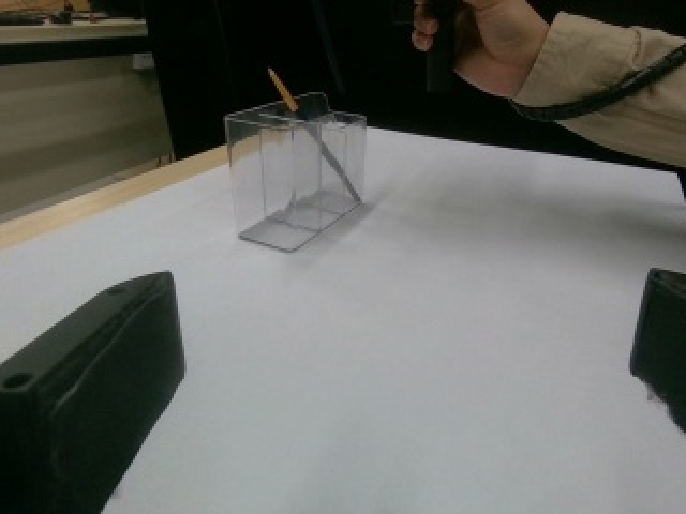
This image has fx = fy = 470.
What distance is there between the spot at (592,339) and the spot at (571,305)? (Unit: inches) Number only. 1.4
distance from camera to the spot at (592,339)? (Unit: inches) Number only. 11.2
Distance from camera to the spot at (451,148) minus distance to the spot at (571,305): what is it? (Unit: inches) Number only. 12.4
is the spot at (504,476) further away than 14 inches from cam no
